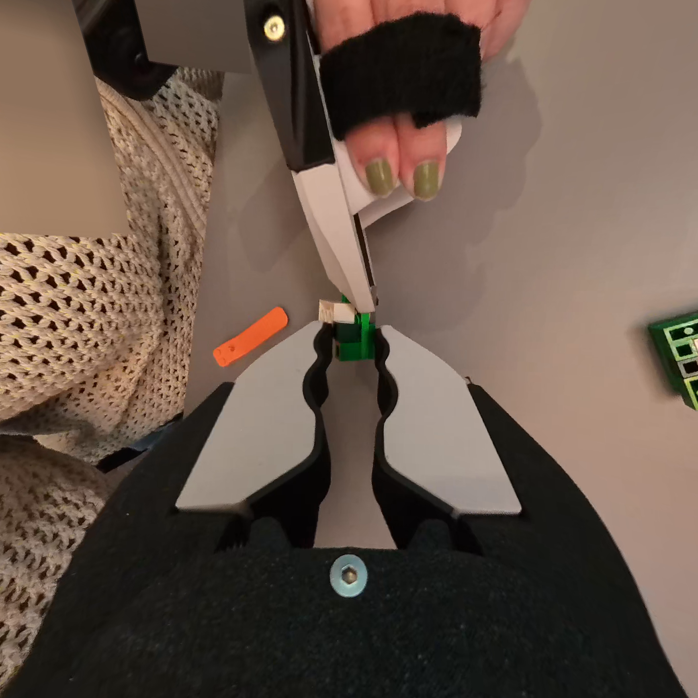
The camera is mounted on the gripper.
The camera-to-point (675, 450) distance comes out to 16.3 cm.
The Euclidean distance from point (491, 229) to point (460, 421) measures 14.2 cm.
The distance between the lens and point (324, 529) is 25.4 cm.
